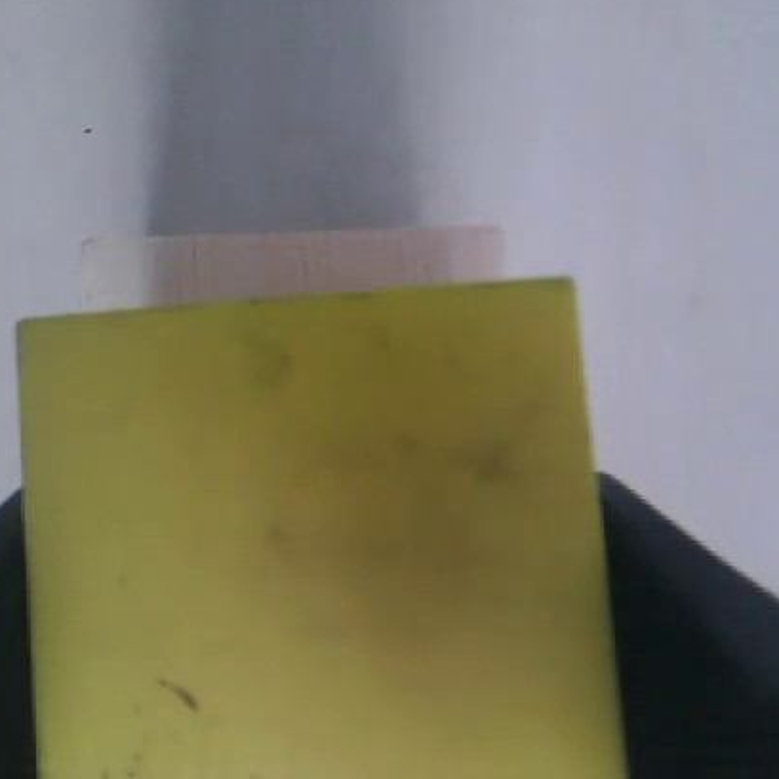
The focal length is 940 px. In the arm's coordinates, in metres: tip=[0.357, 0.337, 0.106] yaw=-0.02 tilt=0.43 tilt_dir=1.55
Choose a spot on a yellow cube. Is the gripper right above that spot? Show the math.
Yellow cube: pixel (311, 532)
Going straight down, the gripper lands at: (320, 548)
Offset right in the picture ≈ -0.001 m
Offset up in the picture ≈ 0.006 m
Picture right, in the arm's axes = (cos(yaw), sin(yaw)) = (cos(-0.02), sin(-0.02)) = (1.000, -0.020)
Picture up, in the arm's axes = (-sin(yaw), cos(yaw)) = (0.020, 1.000)
Move = offset right × picture right + offset up × picture up = -0.001 × (1.000, -0.020) + 0.006 × (0.020, 1.000) = (-0.001, 0.006) m
New position = tip + move = (0.357, 0.337) + (-0.001, 0.006) = (0.356, 0.343) m
Distance to move = √((-0.001)² + 0.006²) = 0.006 m
Lined up (within 0.02 m)? 0.006 < 0.02, so yes
